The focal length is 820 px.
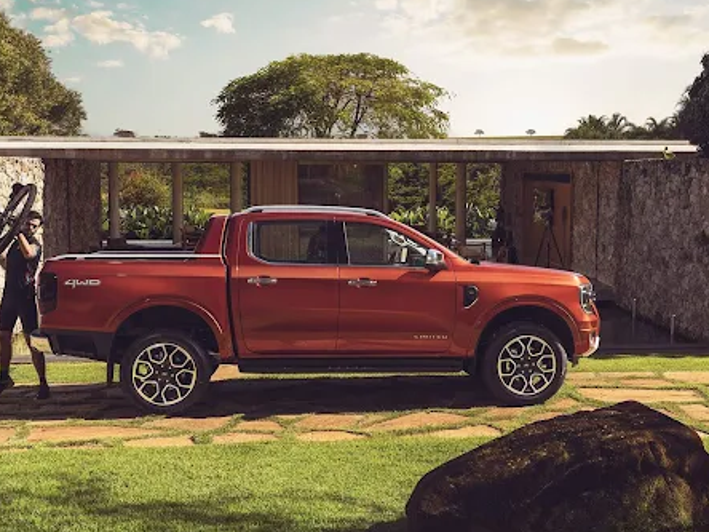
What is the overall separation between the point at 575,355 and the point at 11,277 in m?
5.80

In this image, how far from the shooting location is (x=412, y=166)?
116 feet

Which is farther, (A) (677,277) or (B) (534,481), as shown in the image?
(A) (677,277)

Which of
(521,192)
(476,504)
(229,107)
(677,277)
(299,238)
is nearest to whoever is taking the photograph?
(476,504)

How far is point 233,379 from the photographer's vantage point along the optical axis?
9543 mm

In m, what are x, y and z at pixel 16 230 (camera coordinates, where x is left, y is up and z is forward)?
(3.51, 0.37, 8.51)

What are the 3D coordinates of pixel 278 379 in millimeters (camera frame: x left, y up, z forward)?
(881, -1316, 9552)

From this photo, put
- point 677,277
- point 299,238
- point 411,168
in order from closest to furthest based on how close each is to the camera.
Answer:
point 299,238
point 677,277
point 411,168

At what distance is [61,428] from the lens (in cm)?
744

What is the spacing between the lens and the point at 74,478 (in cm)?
579

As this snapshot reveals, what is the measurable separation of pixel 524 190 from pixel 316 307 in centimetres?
1489

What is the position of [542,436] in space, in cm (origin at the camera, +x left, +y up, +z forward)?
(-116, -105, 508)

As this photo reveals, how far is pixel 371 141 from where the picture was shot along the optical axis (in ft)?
56.5

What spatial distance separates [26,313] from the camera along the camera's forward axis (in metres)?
8.46

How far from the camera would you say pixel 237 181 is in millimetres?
18647

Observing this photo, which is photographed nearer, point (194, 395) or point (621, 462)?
point (621, 462)

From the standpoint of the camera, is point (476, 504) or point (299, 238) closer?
point (476, 504)

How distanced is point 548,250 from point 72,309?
48.9ft

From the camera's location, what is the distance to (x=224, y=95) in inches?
2225

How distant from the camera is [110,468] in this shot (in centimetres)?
603

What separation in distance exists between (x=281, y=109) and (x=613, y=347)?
145 feet

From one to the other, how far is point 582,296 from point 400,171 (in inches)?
1071

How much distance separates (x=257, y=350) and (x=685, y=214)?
877 centimetres
